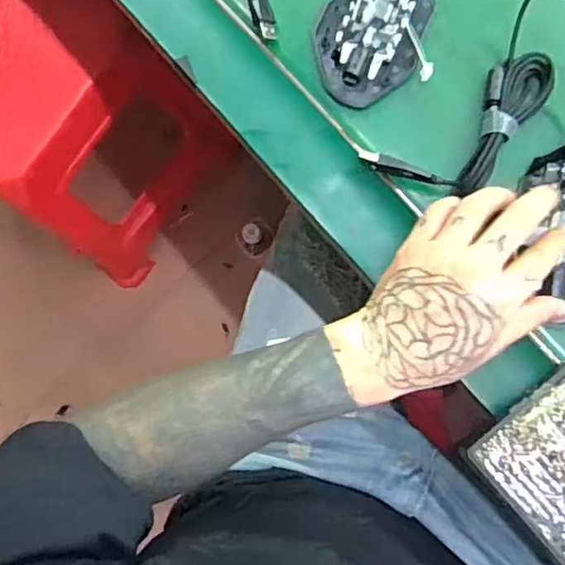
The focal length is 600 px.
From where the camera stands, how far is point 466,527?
51.9 cm

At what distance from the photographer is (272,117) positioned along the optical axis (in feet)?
1.43

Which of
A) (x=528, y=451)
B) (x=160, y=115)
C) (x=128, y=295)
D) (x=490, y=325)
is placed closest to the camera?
(x=490, y=325)

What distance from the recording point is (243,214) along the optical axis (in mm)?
1177

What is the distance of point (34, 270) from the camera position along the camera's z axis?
4.148ft

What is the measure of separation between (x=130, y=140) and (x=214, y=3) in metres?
0.74

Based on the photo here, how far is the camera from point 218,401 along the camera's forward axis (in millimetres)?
368

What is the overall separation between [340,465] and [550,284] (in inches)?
9.32

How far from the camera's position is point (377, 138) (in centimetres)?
43.7

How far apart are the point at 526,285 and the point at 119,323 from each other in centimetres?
104.4

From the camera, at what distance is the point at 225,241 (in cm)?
120.3

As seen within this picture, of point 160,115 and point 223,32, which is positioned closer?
point 223,32

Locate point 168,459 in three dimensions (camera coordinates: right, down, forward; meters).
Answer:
(-0.072, 0.111, 0.367)

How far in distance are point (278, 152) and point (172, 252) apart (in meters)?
0.84

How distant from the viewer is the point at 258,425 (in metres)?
0.37

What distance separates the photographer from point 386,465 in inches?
20.49

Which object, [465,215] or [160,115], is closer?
[465,215]

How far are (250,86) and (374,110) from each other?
93 millimetres

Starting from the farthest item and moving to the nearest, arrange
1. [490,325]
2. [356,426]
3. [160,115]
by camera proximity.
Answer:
[160,115]
[356,426]
[490,325]

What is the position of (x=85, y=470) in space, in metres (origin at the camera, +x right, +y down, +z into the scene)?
(-0.114, 0.109, 0.333)

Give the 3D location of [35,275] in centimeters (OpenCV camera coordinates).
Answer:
(-53.9, -1.3, 126.6)

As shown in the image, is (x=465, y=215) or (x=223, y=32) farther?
(x=223, y=32)

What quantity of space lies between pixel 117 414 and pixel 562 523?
284 millimetres
